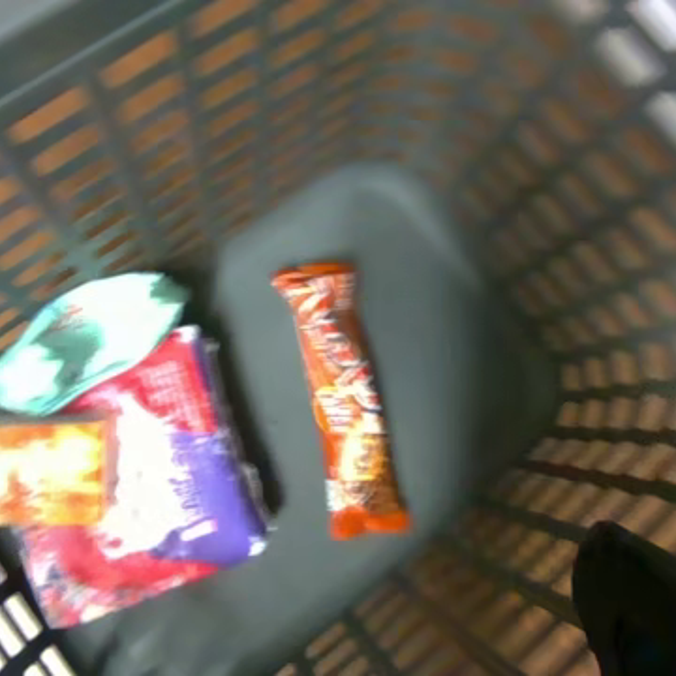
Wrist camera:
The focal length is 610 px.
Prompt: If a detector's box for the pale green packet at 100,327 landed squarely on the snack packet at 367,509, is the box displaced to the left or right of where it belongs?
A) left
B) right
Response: B

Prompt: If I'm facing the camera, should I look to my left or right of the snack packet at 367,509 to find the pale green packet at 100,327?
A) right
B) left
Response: A

